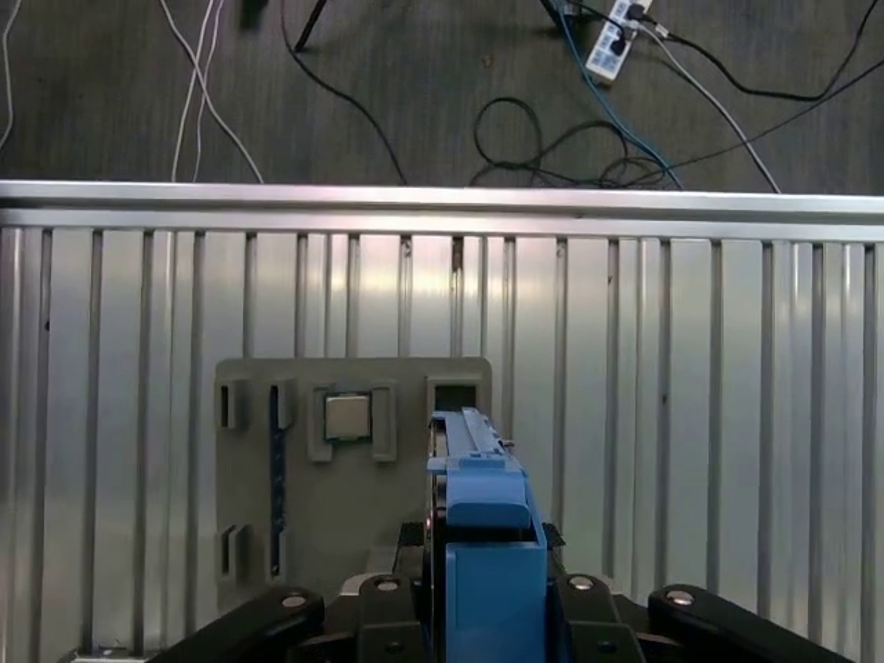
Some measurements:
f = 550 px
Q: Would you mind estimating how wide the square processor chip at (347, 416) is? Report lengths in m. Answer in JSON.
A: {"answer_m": 0.032}
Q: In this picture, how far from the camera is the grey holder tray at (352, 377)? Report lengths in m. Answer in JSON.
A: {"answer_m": 0.410}
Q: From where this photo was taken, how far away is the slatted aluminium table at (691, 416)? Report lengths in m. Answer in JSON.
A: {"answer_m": 0.418}
